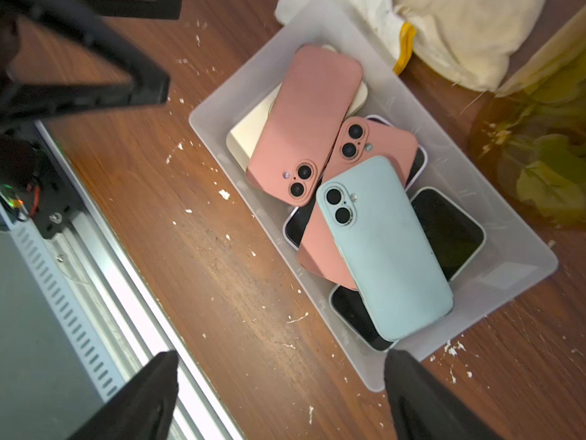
From the image, the width of the pink-cased phone at <323, 77> is estimated at 0.073 metres.
Physically, the pink-cased phone at <323, 77> is about 0.152 metres in length.
The storage box sits 0.242 metres from the camera.
